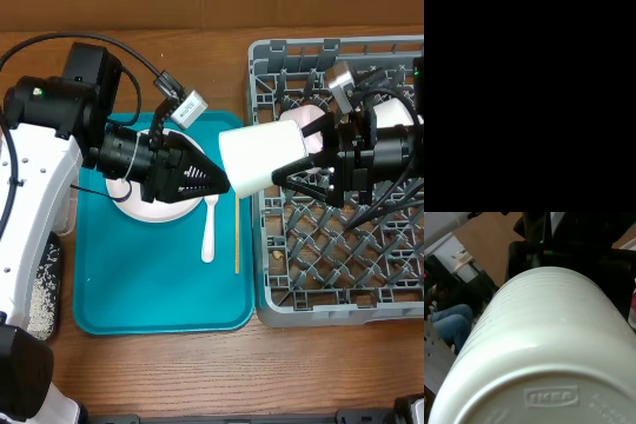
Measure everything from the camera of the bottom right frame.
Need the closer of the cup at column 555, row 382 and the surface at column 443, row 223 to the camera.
the cup at column 555, row 382
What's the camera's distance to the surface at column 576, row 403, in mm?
approximately 71 mm
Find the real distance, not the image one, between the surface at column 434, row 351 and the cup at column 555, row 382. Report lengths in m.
approximately 0.360 m
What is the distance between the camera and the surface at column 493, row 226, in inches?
approximately 34.0 in
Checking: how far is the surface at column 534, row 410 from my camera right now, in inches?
approximately 2.9 in
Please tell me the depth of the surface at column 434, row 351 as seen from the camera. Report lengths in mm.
approximately 399 mm
